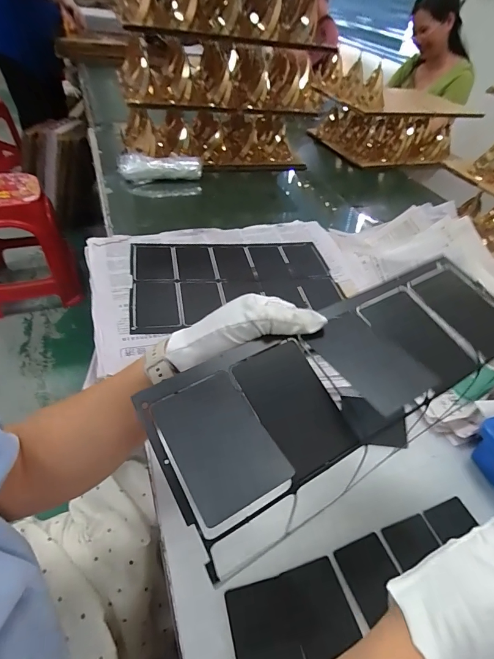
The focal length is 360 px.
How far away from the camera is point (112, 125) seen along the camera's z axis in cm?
105.9

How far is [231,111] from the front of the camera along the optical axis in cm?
87.4

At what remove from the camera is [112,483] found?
484mm

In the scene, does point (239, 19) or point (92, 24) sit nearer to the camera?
point (239, 19)

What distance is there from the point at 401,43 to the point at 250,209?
1.882 meters

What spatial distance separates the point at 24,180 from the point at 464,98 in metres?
1.734

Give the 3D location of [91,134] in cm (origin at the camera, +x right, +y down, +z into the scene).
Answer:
(-41.7, -52.3, 97.2)

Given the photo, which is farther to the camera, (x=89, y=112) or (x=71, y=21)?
(x=71, y=21)

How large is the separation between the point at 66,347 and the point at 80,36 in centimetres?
120.6

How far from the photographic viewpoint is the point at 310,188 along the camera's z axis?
1.342 meters

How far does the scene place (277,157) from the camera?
102.6cm

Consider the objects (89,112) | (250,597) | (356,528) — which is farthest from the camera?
(89,112)

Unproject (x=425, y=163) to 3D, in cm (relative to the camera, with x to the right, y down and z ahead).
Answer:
(57.4, -53.3, 116.5)

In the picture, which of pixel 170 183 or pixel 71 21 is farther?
pixel 71 21

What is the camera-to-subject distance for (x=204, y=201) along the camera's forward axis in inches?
36.73

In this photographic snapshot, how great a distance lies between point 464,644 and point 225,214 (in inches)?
35.44

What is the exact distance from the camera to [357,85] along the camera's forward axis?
40.54 inches

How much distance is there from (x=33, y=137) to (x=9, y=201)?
489mm

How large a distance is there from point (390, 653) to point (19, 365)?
1.435 meters

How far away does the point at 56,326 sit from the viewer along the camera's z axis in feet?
4.653

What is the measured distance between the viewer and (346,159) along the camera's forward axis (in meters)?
1.106

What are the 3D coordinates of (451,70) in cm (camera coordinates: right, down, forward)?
(79.6, -100.8, 141.2)

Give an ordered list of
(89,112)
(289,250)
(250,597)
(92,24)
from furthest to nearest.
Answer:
(92,24) → (89,112) → (289,250) → (250,597)
